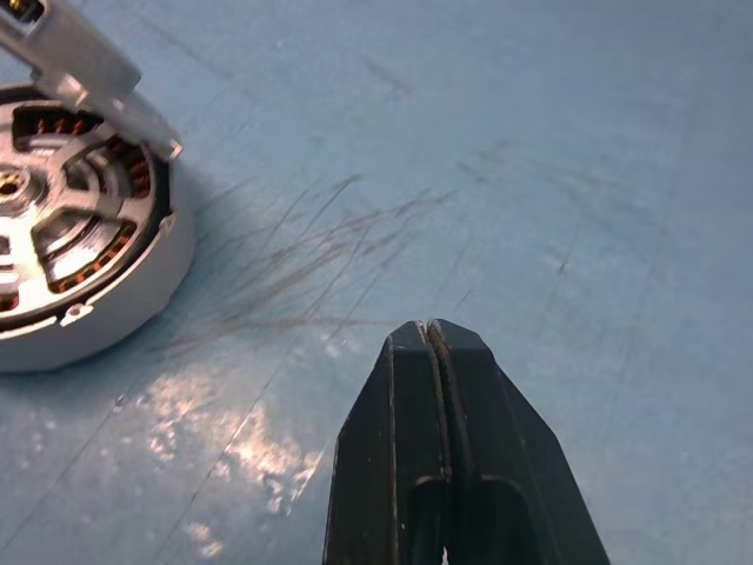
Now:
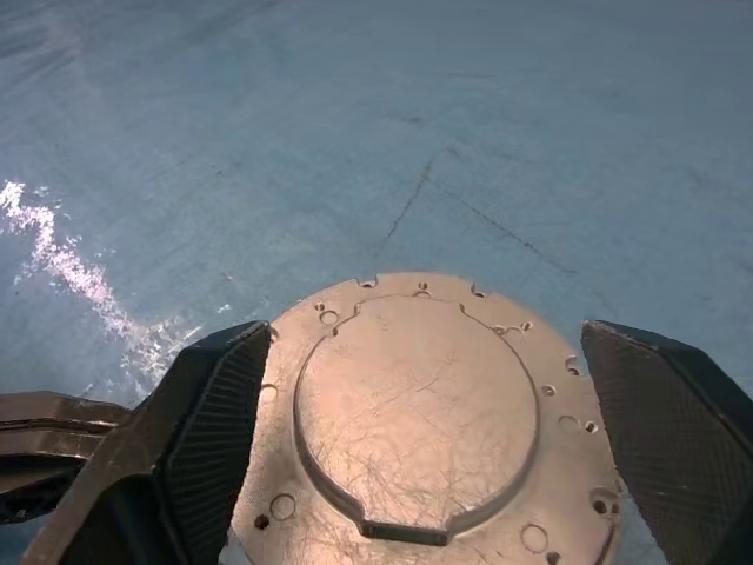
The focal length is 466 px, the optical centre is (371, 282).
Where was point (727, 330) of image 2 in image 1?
[333, 116]
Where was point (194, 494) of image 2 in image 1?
on the gripper
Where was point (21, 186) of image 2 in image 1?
out of view
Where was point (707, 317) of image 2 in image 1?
[322, 107]
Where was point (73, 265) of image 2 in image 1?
out of view
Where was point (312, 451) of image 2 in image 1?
out of view
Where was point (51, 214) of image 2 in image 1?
out of view
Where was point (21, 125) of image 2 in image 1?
out of view
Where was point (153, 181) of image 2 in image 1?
out of view
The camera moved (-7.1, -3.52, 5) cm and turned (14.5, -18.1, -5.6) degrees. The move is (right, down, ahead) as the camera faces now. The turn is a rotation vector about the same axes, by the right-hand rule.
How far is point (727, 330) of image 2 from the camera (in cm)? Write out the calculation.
Same point in image 1: (333, 116)
Lens distortion: small
With the camera's turn undone = (333, 116) rotated by (-14.5, 18.1, 5.6) degrees = (491, 243)
Shift in x = 491 - 727 = -236 px
Pixels from centre = 491 - 371 = 120 px
Depth = (focal length * move right - pixels from centre * move ahead) / shift = (466 * (-7.1) - 120 * 5) / (-236) = (-3308.6 - 600) / (-236) = -3908.6 / (-236) = 16.6 cm
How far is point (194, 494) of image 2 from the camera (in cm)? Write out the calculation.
Same point in image 1: it moves with the camera, so can't triangulate
Depth ~ 6.5 cm
